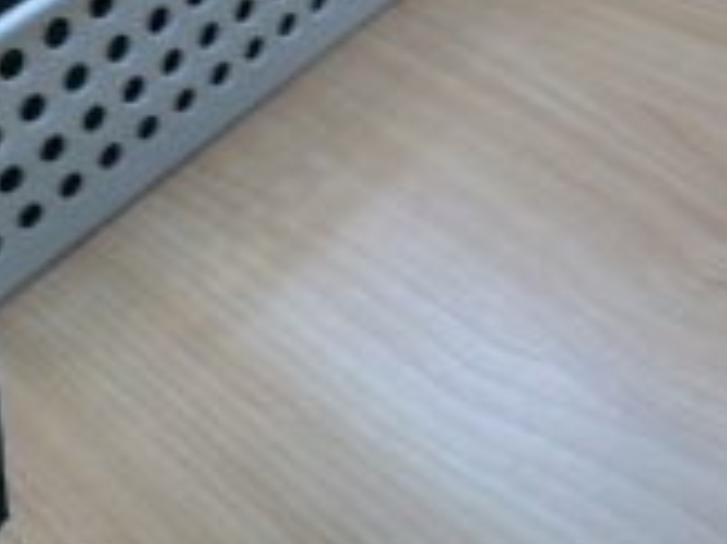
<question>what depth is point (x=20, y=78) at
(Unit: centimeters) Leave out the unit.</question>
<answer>25.4</answer>
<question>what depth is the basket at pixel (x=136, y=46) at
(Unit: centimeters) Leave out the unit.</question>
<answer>27.7</answer>
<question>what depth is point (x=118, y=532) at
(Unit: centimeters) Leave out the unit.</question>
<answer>23.6</answer>
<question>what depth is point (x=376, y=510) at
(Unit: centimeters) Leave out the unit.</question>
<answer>23.0</answer>
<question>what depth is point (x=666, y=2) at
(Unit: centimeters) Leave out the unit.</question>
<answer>33.8</answer>
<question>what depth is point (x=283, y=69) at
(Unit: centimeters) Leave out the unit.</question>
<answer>32.8</answer>
